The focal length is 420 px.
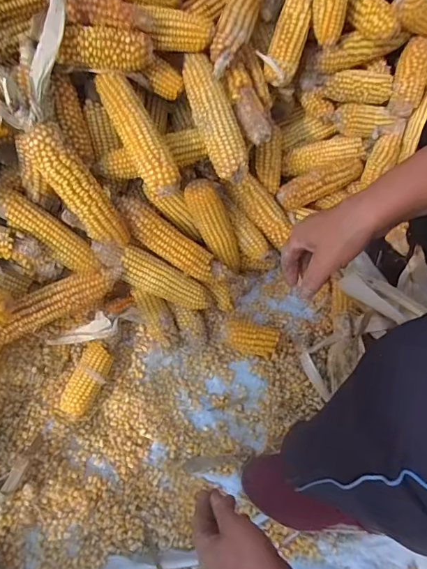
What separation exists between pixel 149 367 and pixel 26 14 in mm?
511

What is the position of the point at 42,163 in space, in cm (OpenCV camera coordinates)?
(-20.7, -14.5, 50.0)

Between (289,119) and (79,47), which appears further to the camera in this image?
(289,119)

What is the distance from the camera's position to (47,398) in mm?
635

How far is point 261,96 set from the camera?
60.9 cm

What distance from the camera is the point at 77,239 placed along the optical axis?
597 mm

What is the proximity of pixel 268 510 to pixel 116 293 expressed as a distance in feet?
1.32

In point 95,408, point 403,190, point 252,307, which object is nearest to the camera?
point 403,190

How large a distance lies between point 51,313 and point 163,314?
17.9 cm

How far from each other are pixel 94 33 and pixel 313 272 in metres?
0.39

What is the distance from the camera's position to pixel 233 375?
27.47 inches

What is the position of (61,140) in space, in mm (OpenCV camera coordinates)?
(-183, -172, 499)

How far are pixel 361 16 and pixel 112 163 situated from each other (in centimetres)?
42.4

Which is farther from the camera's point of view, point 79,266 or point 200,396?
point 200,396

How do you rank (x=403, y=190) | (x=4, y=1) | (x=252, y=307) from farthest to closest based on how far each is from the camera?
(x=252, y=307)
(x=4, y=1)
(x=403, y=190)

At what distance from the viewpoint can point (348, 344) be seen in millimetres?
665

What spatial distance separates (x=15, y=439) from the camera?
0.60 metres

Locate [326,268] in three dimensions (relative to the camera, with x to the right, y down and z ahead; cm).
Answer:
(11.3, -1.5, 42.4)

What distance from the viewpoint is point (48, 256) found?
1.928 ft

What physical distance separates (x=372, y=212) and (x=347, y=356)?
1.090 ft

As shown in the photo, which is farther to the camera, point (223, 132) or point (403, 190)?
point (223, 132)

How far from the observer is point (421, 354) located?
0.986 ft

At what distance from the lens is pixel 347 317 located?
0.69 meters
